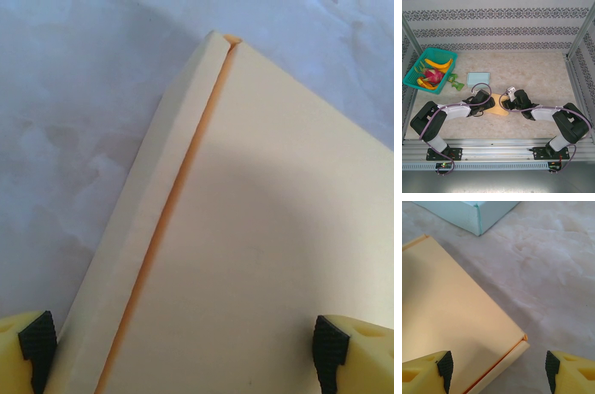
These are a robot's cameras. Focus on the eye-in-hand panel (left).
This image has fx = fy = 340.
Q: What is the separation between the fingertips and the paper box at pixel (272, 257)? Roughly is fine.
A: 0.03 metres.
